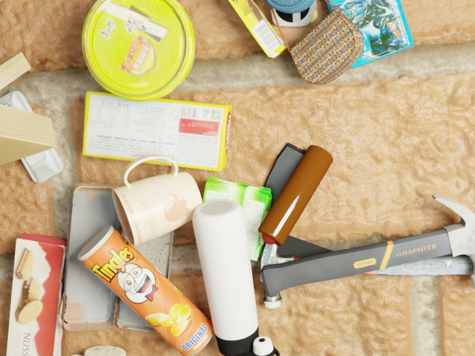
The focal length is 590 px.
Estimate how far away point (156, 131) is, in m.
0.81
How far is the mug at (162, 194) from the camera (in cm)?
80.0
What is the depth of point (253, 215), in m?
0.82
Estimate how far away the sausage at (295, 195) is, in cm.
81.2
